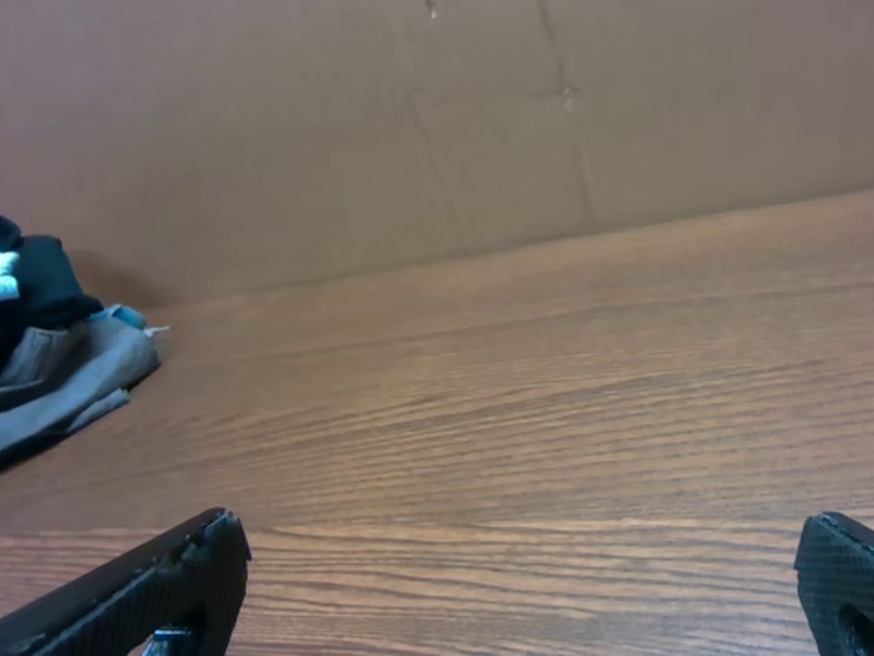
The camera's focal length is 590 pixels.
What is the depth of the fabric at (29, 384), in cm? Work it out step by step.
Actual size ≈ 8.8 cm
Endpoints: (12, 353), (61, 439)
Apparent size = sqrt((61 - 12)^2 + (439 - 353)^2) = 99 px
Distance = focal length * actual size / apparent size = 590 * 8.8 / 99 = 52.4 cm
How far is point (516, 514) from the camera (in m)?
0.329
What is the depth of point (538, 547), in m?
0.306
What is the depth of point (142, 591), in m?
0.070
